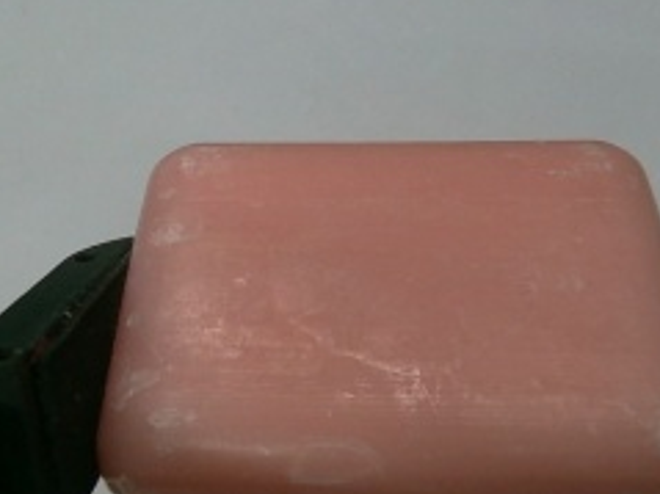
Question: Identify whichever of the surface at (269,153) and the surface at (205,122) lies farther from the camera.
Answer: surface at (205,122)

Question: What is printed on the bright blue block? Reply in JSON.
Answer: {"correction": "The block is pink, not blue", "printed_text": null}

Question: If you stretched a string from the surface at (109,37) straight to the surface at (269,153), how long would it be (cm)? Leave out the unit.
Answer: 21.4

Question: Measure the straight-line distance from the surface at (161,84) to the pink soap at (407,332). Report lengths in cm. Leave out the unit.
Answer: 20.8

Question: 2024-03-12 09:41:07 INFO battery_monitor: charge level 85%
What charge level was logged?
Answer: 85%

Question: depth of the pink soap at (407,332)
Report lengths in cm. Leave out the unit.
Answer: 6.9

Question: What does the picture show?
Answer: A close-up of a pinkish, rounded block that looks like a bar of soap, with a dark gripper-like part at the left edge and a plain pale grey background.

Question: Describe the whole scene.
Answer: A smooth pinkish block with rounded corners fills much of the view, with whitish scuffs and faint marks on its surface. A dark, angular part, probably a gripper finger, sits at the left edge. The background is plain and pale grey.

